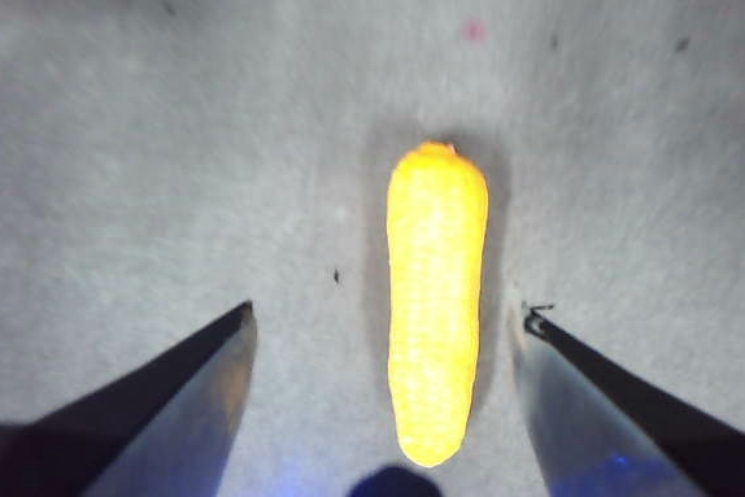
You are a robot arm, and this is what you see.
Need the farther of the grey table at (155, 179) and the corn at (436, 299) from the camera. The grey table
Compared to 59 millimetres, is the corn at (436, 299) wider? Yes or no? No
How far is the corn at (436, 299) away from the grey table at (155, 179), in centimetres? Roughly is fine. 16 centimetres
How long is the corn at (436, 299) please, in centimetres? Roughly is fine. 14 centimetres
